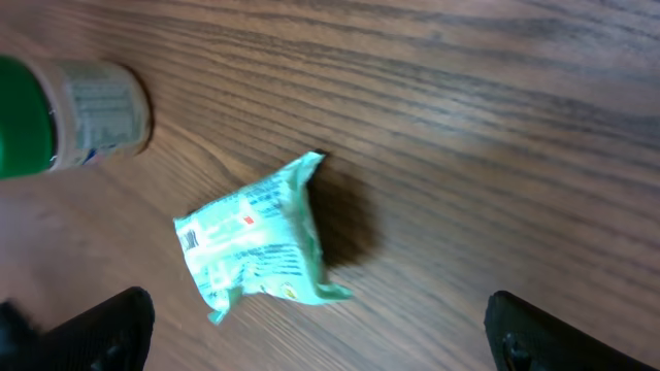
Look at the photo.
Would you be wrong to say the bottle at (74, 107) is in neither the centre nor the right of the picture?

No

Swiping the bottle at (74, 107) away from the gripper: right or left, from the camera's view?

Left

